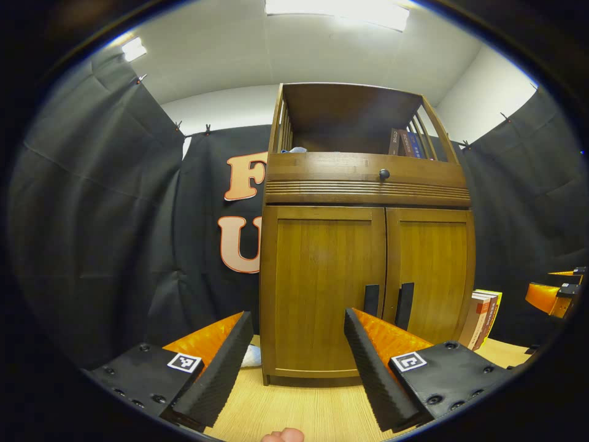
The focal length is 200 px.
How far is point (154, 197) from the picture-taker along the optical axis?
0.79m

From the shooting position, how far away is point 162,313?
674mm

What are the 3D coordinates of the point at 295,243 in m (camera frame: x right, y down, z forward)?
(0.002, 0.056, 0.427)

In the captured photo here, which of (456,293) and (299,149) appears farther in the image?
(299,149)

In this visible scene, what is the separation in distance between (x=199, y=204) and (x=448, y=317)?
1206 millimetres

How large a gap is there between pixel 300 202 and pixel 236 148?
0.84m

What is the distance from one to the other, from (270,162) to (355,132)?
635 mm

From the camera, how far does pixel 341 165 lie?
0.46 m

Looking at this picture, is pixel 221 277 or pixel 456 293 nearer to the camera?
pixel 456 293

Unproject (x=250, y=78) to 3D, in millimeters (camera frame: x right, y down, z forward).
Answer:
(-488, -1772, 1576)

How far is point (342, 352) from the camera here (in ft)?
1.20

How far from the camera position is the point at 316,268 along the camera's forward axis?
41.3 centimetres

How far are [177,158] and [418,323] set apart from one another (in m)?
1.38

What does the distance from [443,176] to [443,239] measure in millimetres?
204

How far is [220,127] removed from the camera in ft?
3.82

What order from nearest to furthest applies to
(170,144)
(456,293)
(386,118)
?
(456,293) < (386,118) < (170,144)

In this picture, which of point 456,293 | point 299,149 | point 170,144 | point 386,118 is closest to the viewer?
point 456,293

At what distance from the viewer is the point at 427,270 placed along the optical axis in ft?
1.22

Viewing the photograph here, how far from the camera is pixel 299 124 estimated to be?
2.818 ft

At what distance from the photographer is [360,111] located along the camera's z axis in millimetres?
730

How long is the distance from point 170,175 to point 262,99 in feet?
4.02

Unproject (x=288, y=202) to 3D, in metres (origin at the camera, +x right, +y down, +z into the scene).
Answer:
(-0.013, -0.049, 0.448)

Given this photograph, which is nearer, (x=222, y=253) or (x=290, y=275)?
(x=290, y=275)
